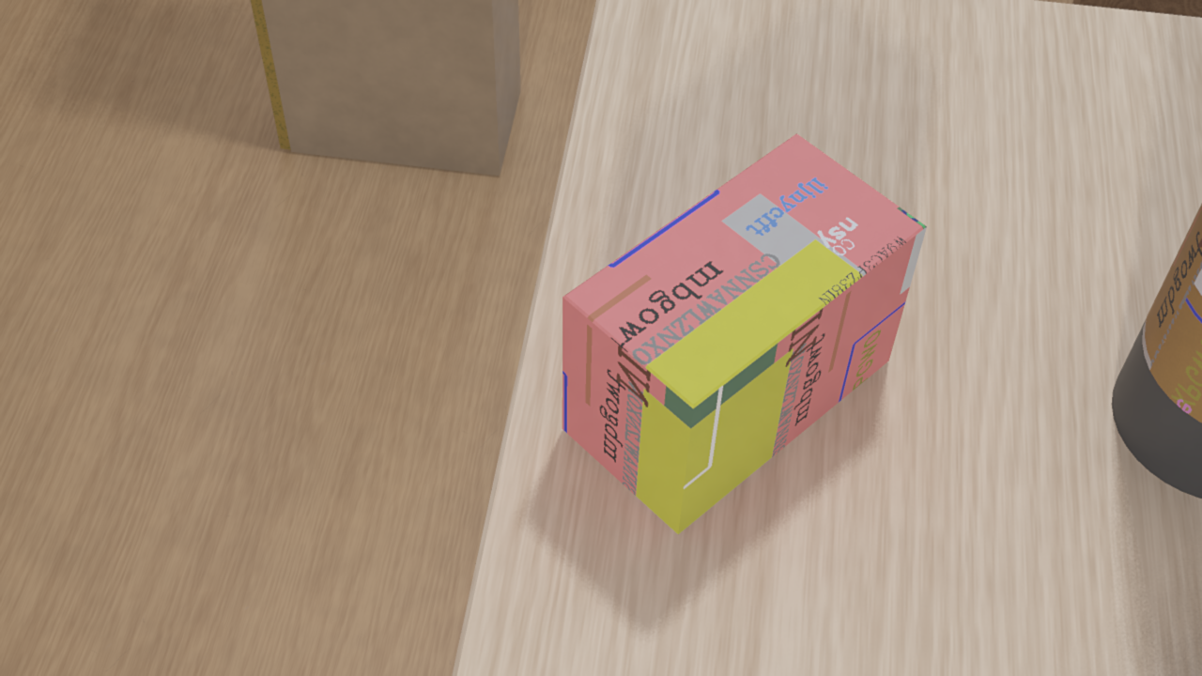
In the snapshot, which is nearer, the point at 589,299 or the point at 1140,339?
the point at 589,299

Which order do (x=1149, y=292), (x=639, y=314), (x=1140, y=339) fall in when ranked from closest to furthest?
1. (x=639, y=314)
2. (x=1140, y=339)
3. (x=1149, y=292)

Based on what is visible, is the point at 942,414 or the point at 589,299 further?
the point at 942,414

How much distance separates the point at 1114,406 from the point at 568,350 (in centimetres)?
21.7

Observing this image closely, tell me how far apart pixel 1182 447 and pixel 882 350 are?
0.374ft

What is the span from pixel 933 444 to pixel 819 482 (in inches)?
1.91

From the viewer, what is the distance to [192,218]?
6.085 feet

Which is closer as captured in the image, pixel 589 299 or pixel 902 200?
pixel 589 299

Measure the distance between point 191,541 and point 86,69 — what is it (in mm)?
755

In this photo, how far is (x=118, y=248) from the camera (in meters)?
1.82

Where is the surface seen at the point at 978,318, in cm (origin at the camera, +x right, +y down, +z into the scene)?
(15.3, -0.8, 61.9)

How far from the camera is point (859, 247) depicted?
0.53 metres

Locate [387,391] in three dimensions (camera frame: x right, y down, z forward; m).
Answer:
(-0.238, 0.060, 1.702)

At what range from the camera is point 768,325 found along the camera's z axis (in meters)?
0.51

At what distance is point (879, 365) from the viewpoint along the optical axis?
0.60 meters

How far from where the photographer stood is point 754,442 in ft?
1.81

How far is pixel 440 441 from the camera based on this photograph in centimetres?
166.2

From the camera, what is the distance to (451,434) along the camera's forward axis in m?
1.67

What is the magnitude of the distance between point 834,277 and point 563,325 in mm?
95

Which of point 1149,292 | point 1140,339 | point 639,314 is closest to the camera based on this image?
point 639,314

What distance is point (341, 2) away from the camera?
5.632ft

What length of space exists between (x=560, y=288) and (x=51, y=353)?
1.26 m

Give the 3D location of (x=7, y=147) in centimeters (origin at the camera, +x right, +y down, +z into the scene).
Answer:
(-74.6, -23.9, 192.1)
